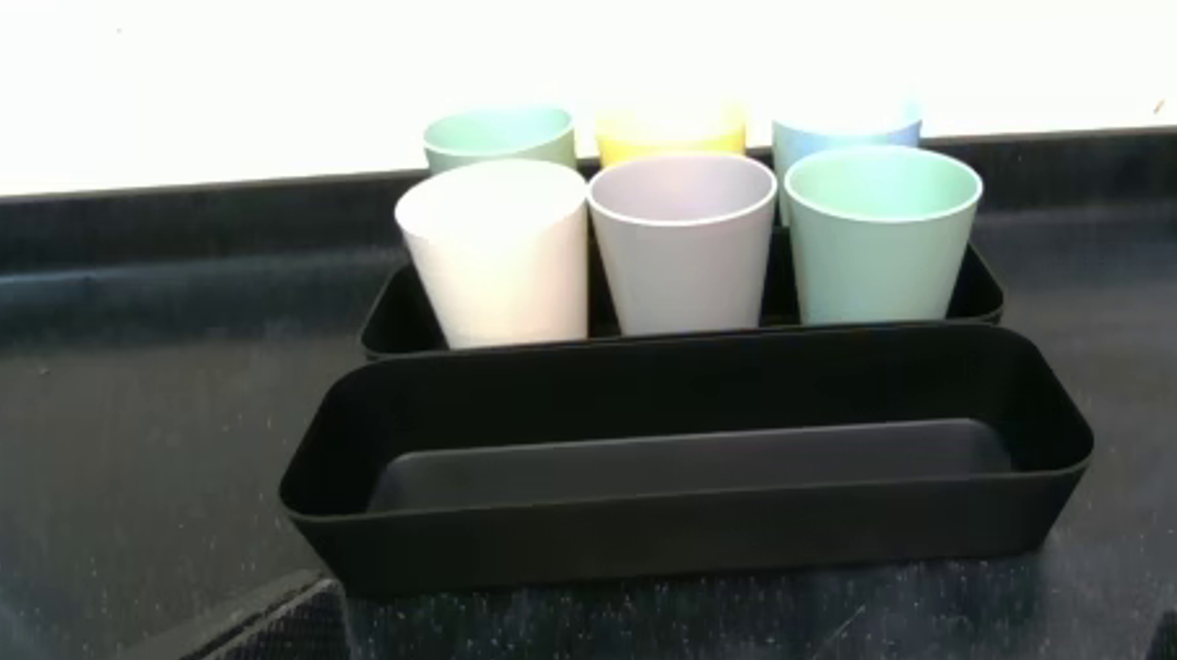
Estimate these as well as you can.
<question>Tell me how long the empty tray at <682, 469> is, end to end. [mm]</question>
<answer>Roughly 266 millimeters</answer>
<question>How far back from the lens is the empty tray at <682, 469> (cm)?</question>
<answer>Roughly 33.3 centimeters</answer>
